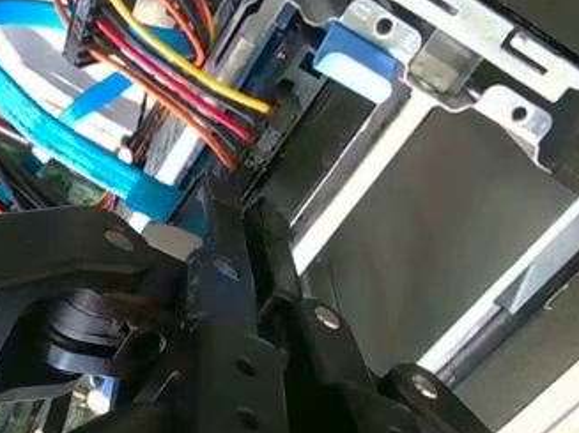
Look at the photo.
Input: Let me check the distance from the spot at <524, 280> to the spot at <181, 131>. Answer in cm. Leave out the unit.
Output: 8.7
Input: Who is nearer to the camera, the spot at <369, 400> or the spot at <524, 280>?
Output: spot at <369, 400>
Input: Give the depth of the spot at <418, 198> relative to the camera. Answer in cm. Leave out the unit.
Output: 27.4
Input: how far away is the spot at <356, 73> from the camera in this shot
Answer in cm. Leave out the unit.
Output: 15.0
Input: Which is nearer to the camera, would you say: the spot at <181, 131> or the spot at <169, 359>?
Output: spot at <169, 359>
